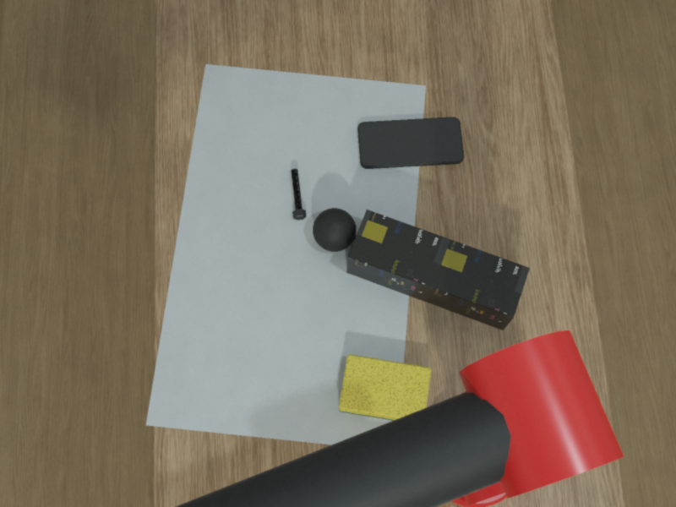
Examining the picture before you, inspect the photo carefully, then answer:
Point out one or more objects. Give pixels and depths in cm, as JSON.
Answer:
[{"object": "sponge", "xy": [383, 388], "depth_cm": 110.8}, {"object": "phone", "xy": [410, 143], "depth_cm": 123.1}, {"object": "bolt", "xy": [297, 198], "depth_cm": 120.0}, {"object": "box", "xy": [437, 269], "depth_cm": 111.2}]

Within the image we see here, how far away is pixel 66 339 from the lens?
1.829 meters

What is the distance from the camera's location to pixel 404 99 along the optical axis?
126.0 centimetres

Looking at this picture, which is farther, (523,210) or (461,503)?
(523,210)

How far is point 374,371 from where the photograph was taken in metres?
1.114

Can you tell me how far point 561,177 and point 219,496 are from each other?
29.62 inches

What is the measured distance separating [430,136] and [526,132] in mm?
135

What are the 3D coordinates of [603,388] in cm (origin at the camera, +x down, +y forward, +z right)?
(17.0, 114.1, 33.5)

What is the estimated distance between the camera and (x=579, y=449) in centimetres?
60.7

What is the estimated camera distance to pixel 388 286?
1170 mm

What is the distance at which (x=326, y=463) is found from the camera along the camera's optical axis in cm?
63.6

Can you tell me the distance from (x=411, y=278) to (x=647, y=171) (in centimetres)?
105.0

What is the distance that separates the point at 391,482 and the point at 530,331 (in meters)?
0.582

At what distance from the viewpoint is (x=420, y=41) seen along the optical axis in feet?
4.229

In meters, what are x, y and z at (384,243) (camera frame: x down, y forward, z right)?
(-0.012, 1.122, 0.058)

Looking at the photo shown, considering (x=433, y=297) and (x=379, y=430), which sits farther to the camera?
(x=433, y=297)

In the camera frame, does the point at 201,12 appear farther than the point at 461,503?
Yes

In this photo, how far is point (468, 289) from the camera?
1105mm
